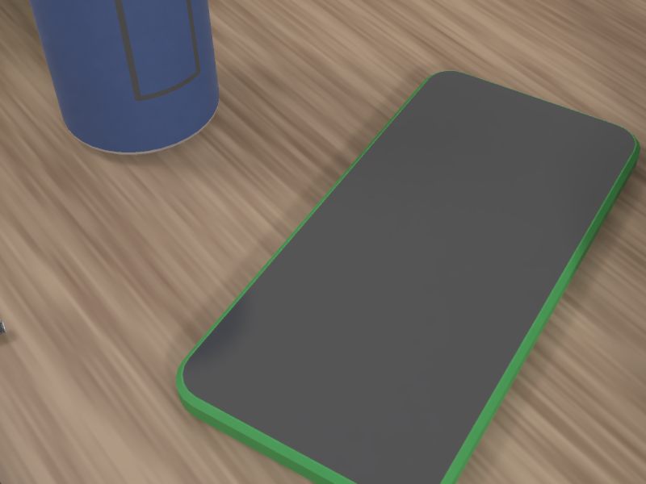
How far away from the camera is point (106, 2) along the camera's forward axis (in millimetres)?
261

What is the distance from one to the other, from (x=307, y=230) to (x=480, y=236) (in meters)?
0.050

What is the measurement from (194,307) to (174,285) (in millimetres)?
11

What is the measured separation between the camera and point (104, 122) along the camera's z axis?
29.4 cm

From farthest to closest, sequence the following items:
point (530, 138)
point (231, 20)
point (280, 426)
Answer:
point (231, 20) > point (530, 138) > point (280, 426)

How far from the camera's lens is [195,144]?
0.312 metres

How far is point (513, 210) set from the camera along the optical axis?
277 millimetres

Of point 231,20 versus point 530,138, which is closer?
point 530,138

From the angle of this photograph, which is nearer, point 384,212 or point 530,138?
point 384,212

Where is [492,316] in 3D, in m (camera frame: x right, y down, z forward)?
(0.045, 0.020, 0.250)

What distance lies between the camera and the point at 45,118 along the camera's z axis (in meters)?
0.322

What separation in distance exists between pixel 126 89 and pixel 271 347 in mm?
95

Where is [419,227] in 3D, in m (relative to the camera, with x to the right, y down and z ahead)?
(0.028, -0.004, 0.273)

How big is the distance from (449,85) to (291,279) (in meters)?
0.099

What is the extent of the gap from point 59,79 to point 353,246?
4.18 inches

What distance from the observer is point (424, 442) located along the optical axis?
0.738 ft

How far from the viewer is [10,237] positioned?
11.20 inches

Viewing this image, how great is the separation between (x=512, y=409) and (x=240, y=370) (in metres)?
0.070

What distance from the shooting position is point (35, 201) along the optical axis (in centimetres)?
29.5

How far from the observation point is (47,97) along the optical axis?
330 millimetres

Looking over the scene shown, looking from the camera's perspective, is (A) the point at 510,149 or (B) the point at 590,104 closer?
(A) the point at 510,149

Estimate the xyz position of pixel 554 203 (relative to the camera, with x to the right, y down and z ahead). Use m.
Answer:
(0.068, -0.011, 0.278)

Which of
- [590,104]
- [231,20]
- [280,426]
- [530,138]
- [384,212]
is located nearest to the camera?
[280,426]
